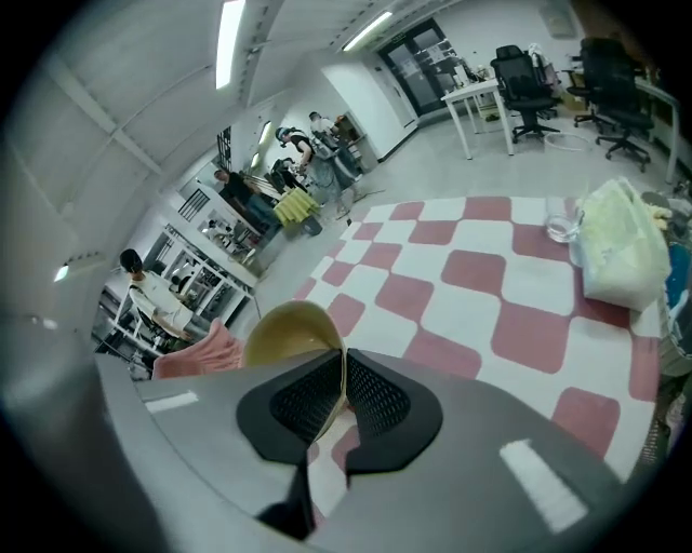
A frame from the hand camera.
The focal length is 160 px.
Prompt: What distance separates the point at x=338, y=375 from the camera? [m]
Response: 0.099 meters

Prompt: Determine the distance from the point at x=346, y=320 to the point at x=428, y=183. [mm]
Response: 2021 millimeters

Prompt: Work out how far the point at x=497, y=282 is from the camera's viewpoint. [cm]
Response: 16.2 centimeters

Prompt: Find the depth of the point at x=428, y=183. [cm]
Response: 166.2 centimeters

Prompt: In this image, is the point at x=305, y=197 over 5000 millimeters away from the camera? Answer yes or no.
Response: no

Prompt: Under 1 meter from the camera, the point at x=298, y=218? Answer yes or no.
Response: no

